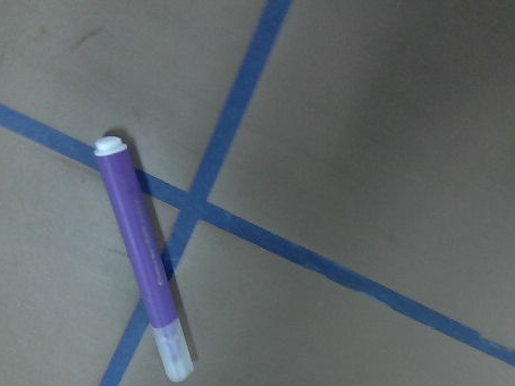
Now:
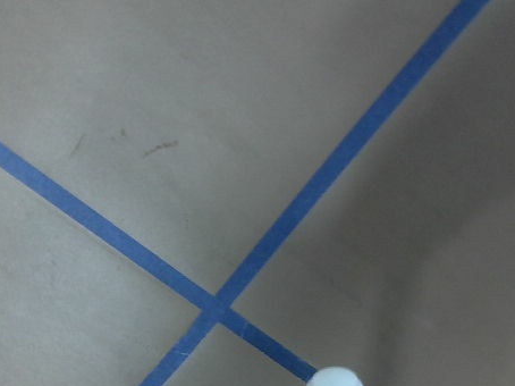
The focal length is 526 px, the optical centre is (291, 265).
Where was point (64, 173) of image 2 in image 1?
out of view
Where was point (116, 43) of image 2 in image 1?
out of view
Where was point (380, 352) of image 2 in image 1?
[377, 220]
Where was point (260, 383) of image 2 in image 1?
[258, 276]
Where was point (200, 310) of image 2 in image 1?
[178, 210]
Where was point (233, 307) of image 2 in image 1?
[209, 200]
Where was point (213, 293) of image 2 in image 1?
[186, 189]
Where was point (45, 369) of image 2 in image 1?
[43, 299]
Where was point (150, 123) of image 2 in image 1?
[69, 10]
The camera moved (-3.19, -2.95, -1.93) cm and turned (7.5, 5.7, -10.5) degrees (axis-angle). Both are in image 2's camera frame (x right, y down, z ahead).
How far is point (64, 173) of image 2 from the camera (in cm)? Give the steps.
In image 1: out of view, so can't triangulate
Depth ≈ 25.1 cm
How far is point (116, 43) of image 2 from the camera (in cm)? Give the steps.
In image 1: out of view, so can't triangulate
Depth ≈ 23.3 cm
